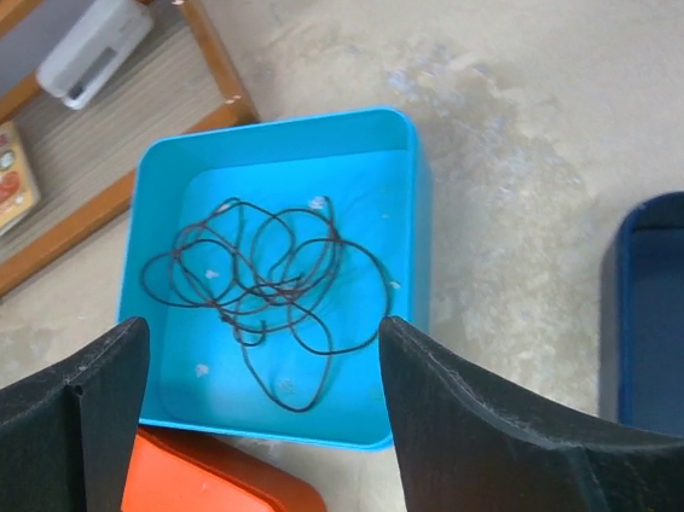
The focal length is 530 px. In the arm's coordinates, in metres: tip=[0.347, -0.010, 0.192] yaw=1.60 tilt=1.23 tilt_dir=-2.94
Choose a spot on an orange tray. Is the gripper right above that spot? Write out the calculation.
Orange tray: at (214, 504)
Going straight down, the gripper lands at: (400, 382)
Error right in the picture ≈ -0.124 m
Error up in the picture ≈ -0.072 m
Picture right, in the arm's axes = (cos(yaw), sin(yaw)) = (cos(1.60), sin(1.60)) = (-0.029, 1.000)
Picture up, in the arm's axes = (-sin(yaw), cos(yaw)) = (-1.000, -0.029)
Move = error right × picture right + error up × picture up = -0.124 × (-0.029, 1.000) + (-0.072) × (-1.000, -0.029) = (0.076, -0.122) m
Goal = tip + move = (0.347, -0.010) + (0.076, -0.122) = (0.423, -0.132) m
Length of the move = √(0.076² + (-0.122)²) = 0.144 m
Lined up (within 0.02 m)? 0.144 ≥ 0.02, so no
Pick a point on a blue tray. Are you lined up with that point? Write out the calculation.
Blue tray: at (346, 156)
Going straight down, the gripper lands at: (400, 382)
Error right in the picture ≈ -0.025 m
Error up in the picture ≈ 0.150 m
Picture right, in the arm's axes = (cos(yaw), sin(yaw)) = (cos(1.60), sin(1.60)) = (-0.029, 1.000)
Picture up, in the arm's axes = (-sin(yaw), cos(yaw)) = (-1.000, -0.029)
Move = error right × picture right + error up × picture up = -0.025 × (-0.029, 1.000) + 0.150 × (-1.000, -0.029) = (-0.149, -0.029) m
Goal = tip + move = (0.347, -0.010) + (-0.149, -0.029) = (0.198, -0.039) m
Length of the move = √((-0.149)² + (-0.029)²) = 0.152 m
Lined up (within 0.02 m)? 0.152 ≥ 0.02, so no
